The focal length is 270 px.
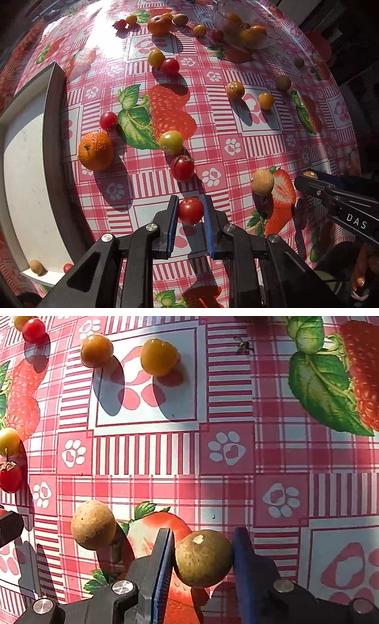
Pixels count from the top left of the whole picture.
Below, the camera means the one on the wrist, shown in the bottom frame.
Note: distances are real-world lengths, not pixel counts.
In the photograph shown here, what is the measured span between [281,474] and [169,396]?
77 millimetres

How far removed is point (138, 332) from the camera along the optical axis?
0.159 m

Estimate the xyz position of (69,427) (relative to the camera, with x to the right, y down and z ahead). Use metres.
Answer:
(-0.081, -0.029, 0.164)

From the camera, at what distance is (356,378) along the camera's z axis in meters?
0.127

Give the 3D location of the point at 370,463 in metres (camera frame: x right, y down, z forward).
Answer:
(0.100, -0.003, 0.123)

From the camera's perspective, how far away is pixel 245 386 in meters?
0.141

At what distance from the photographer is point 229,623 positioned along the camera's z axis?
0.442ft

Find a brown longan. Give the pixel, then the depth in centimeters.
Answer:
(203,557), 10.0 centimeters

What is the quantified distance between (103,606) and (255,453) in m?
0.105

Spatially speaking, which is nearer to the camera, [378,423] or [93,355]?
[378,423]

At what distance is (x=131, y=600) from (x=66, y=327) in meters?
0.200

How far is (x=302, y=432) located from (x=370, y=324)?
0.095 metres

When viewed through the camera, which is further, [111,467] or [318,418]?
[111,467]

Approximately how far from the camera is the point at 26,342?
0.608 ft

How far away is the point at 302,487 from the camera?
0.131m

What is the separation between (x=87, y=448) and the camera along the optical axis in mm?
160

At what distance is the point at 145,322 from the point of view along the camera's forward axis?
15.8 centimetres

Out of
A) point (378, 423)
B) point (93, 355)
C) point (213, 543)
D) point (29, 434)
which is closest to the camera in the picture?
point (213, 543)
